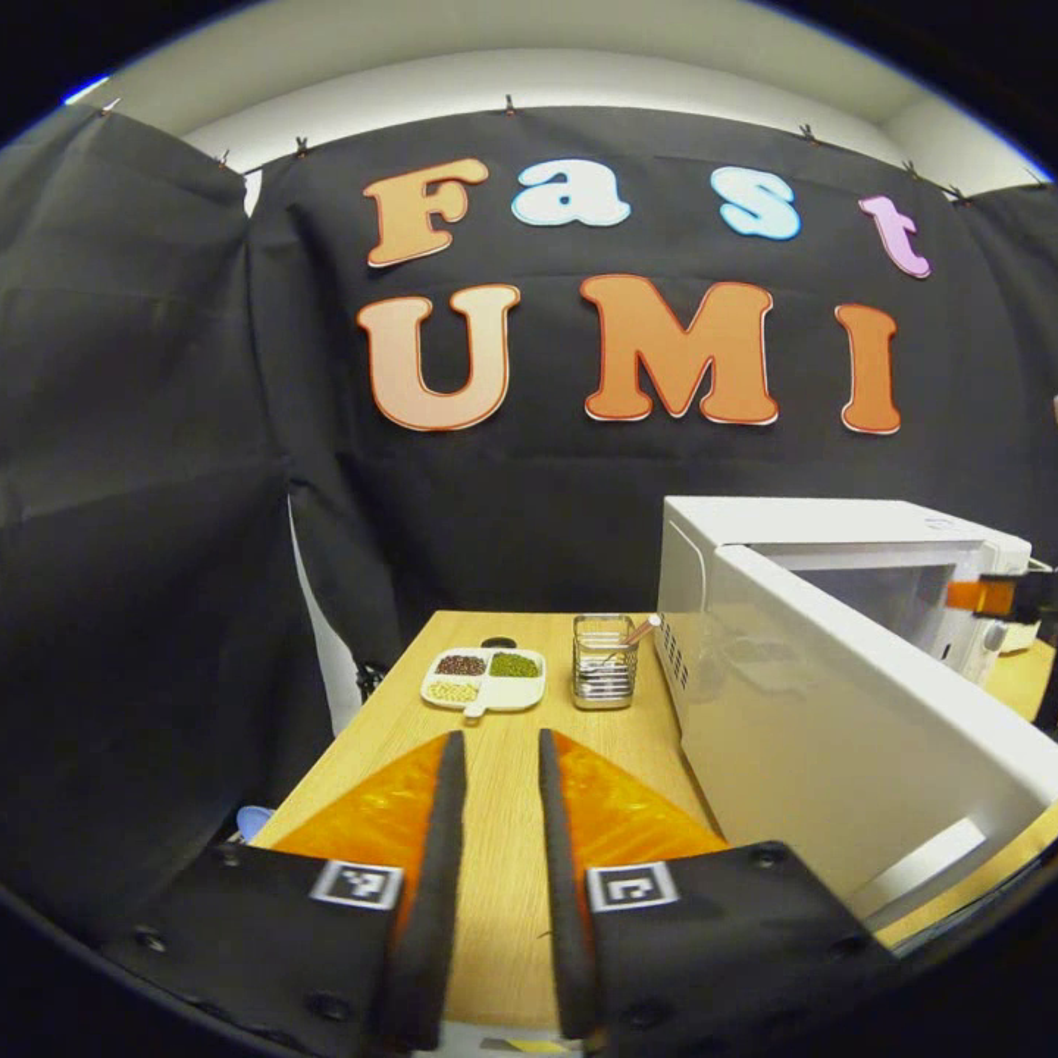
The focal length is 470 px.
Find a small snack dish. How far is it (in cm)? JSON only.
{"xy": [484, 678], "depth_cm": 59.4}
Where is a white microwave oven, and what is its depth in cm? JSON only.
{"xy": [863, 761], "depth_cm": 14.9}
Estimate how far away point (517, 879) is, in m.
0.273
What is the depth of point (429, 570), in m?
0.983
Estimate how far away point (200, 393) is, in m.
0.724
